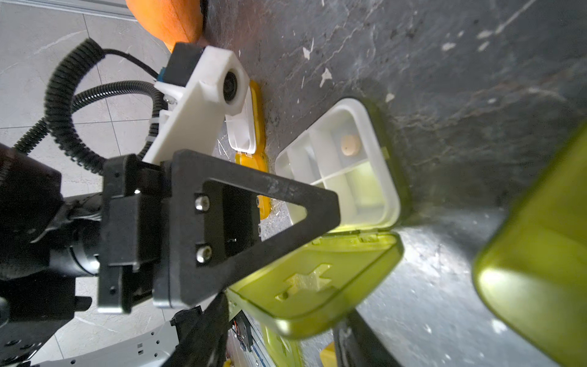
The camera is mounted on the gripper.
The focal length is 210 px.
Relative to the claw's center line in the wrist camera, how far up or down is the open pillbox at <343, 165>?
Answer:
40 mm up
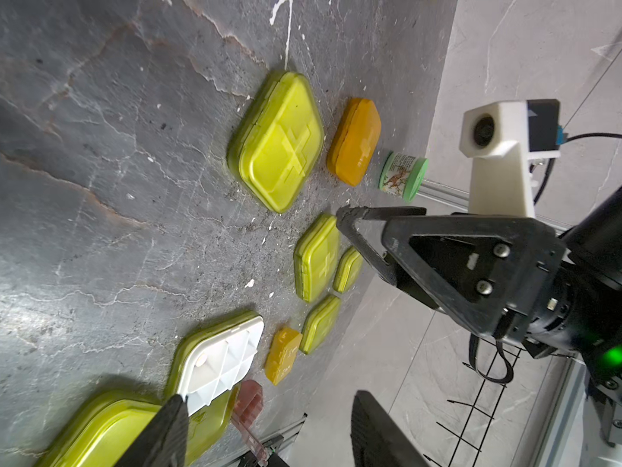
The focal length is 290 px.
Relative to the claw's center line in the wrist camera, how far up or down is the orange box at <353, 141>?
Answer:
49 mm up
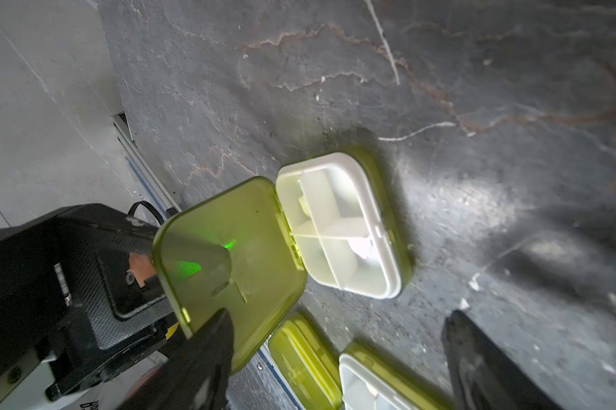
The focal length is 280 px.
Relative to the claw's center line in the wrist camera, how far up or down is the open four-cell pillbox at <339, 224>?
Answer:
5 mm up
